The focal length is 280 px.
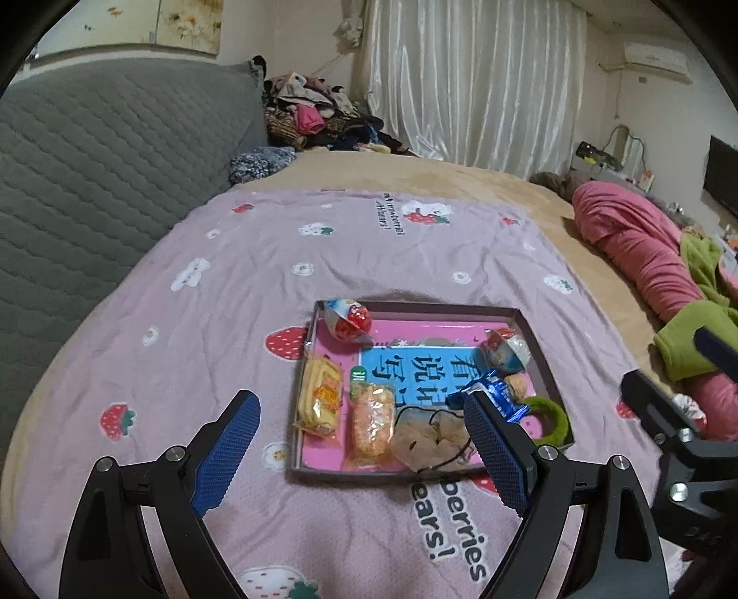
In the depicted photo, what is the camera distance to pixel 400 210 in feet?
2.257

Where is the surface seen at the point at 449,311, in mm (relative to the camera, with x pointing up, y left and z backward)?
(6, -122, -397)

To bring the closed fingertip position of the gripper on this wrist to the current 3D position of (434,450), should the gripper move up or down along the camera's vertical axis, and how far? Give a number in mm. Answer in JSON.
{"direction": "down", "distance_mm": 78}

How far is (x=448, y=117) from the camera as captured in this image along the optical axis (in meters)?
1.895

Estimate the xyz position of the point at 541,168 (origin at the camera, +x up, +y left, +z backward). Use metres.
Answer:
(1.501, -1.809, -2.213)

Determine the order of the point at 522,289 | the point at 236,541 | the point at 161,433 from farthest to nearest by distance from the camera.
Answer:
the point at 522,289
the point at 161,433
the point at 236,541

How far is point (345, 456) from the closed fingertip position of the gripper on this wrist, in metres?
0.166

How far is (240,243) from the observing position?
1.712 feet

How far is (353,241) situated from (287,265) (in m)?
0.144

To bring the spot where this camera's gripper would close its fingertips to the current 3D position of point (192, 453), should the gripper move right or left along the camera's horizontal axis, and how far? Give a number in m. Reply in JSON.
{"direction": "left", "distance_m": 0.051}

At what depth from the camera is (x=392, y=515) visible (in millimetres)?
216

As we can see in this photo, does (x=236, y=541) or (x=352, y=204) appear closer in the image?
(x=236, y=541)

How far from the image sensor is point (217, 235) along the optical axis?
54.4 cm

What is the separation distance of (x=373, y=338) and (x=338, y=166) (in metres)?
0.988

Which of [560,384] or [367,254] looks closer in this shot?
[560,384]

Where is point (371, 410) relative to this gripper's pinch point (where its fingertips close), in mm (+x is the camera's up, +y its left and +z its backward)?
(-59, -7, -140)

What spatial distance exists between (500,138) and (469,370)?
263.6 cm

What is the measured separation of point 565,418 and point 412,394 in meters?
0.190

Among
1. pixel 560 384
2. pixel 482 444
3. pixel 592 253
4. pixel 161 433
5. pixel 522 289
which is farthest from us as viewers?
pixel 592 253

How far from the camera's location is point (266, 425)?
276 mm

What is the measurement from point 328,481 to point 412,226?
542 mm

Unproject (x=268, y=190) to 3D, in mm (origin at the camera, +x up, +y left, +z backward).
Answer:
(400, 306, -809)

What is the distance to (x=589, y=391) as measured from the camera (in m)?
0.309

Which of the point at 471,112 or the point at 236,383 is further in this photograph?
the point at 471,112

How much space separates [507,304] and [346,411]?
0.312 m

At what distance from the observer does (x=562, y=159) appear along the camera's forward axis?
6.919 ft

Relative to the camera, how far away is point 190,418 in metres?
0.262
